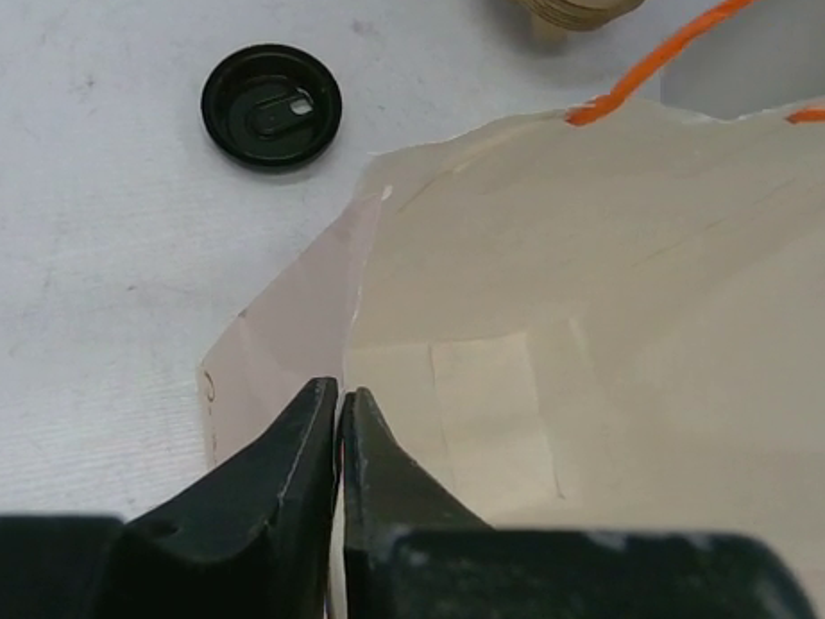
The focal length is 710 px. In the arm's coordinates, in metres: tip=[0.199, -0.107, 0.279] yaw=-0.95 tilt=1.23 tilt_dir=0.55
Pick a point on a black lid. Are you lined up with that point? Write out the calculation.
Black lid: at (269, 104)
Going straight down, the gripper lands at: (268, 501)
Offset right in the image: about -0.015 m
Offset up in the image: about 0.256 m
Image right, in the arm's axes = (cos(yaw), sin(yaw)) = (cos(-0.95), sin(-0.95)) = (0.582, -0.813)
Image up, in the arm's axes = (-sin(yaw), cos(yaw)) = (0.813, 0.582)
Move = offset right * image right + offset up * image up = -0.015 * (0.582, -0.813) + 0.256 * (0.813, 0.582) = (0.199, 0.161) m
Goal = tip + move = (0.199, -0.107) + (0.199, 0.161) = (0.398, 0.054) m
Distance to move = sqrt(0.199^2 + 0.161^2) = 0.256 m
Lined up (within 0.02 m)? 0.256 >= 0.02, so no
